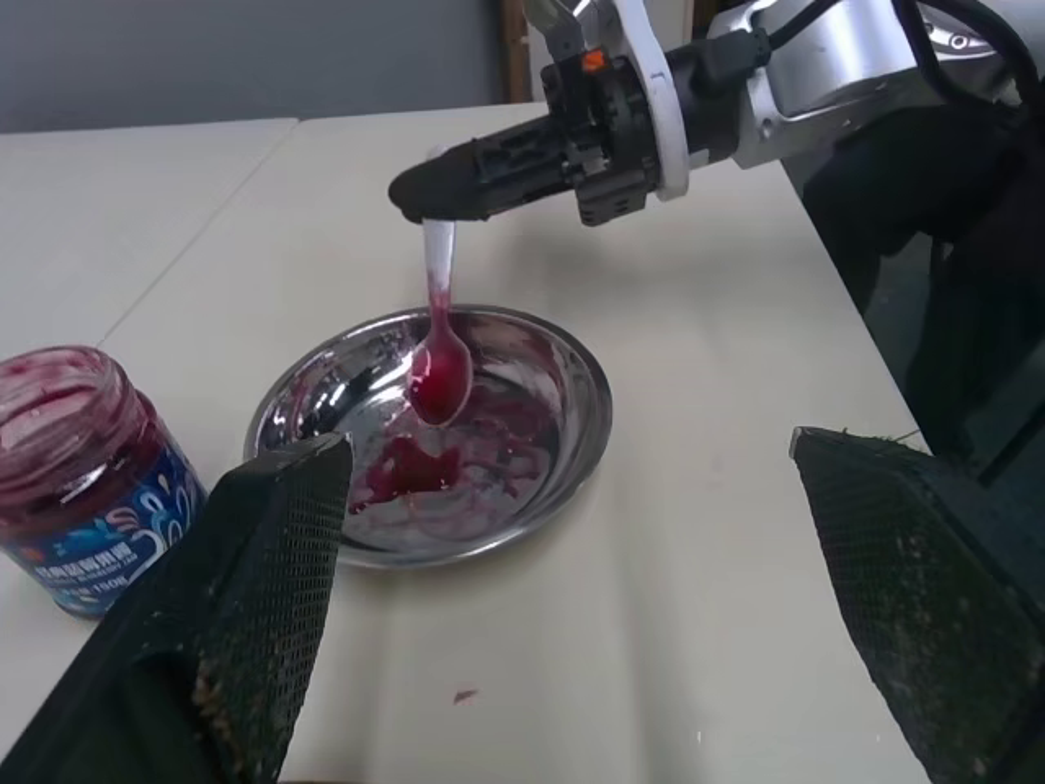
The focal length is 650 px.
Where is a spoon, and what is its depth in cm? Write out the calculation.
Position in the image: (436, 334)
Opposite edges: (440, 221), (440, 425)
Apparent size = 425 - 221 = 204 px
True size ≈ 8.0 cm
Distance = focal length × true size / apparent size = 650 × 8.0 / 204 = 25.5 cm
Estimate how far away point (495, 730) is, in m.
0.177
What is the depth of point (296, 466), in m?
0.078
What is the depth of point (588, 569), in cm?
21.2
